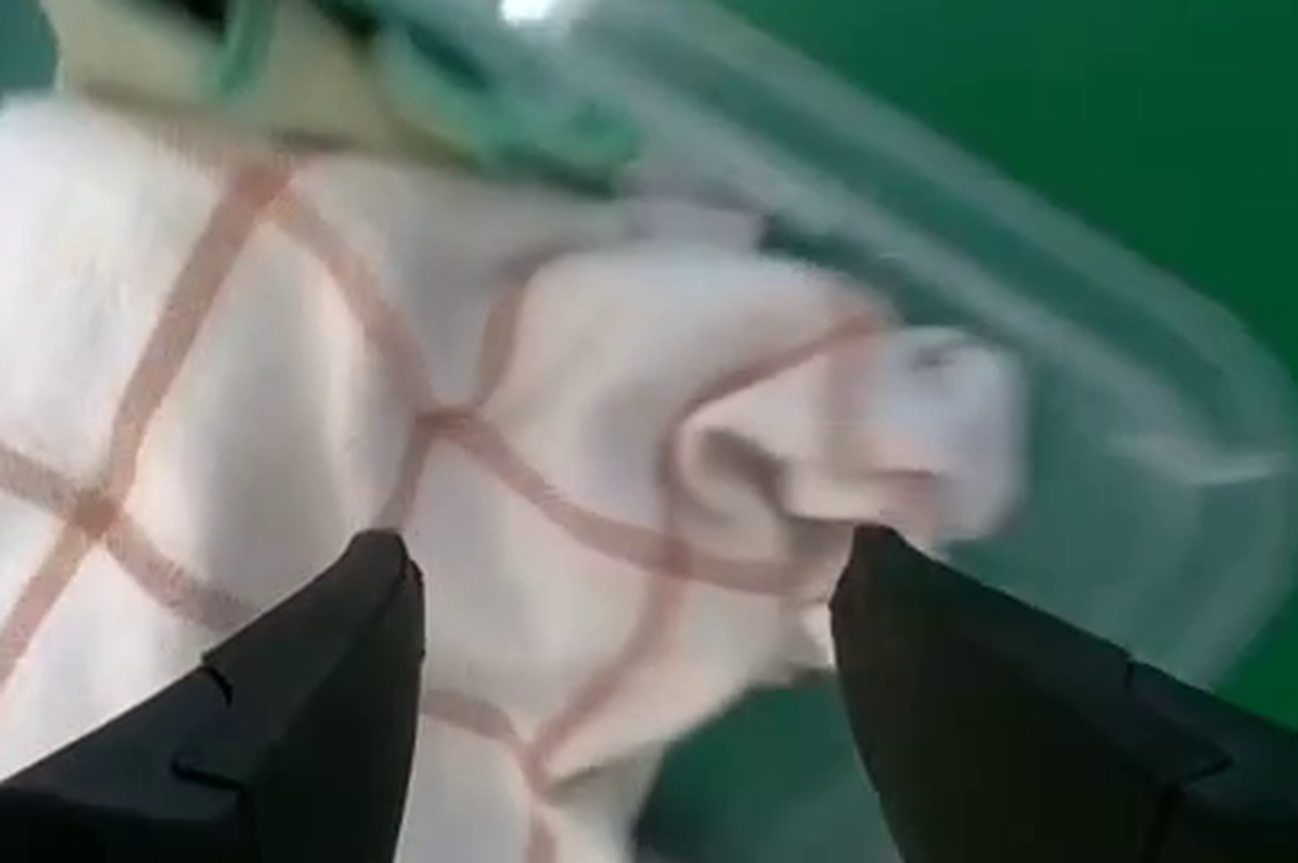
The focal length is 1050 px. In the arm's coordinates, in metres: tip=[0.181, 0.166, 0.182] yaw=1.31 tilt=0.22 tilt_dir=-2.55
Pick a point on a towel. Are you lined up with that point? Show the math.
Towel: at (256, 349)
Spot straight below the gripper: (661, 431)
Error right in the picture ≈ -0.066 m
Error up in the picture ≈ 0.015 m
Picture right, in the arm's axes = (cos(yaw), sin(yaw)) = (cos(1.31), sin(1.31)) = (0.258, 0.966)
Picture up, in the arm's axes = (-sin(yaw), cos(yaw)) = (-0.966, 0.258)
Move = error right × picture right + error up × picture up = -0.066 × (0.258, 0.966) + 0.015 × (-0.966, 0.258) = (-0.032, -0.060) m
Goal = tip + move = (0.181, 0.166) + (-0.032, -0.060) = (0.149, 0.106) m
Distance to move = √((-0.032)² + (-0.060)²) = 0.068 m
Lined up (within 0.02 m)? 0.068 ≥ 0.02, so no
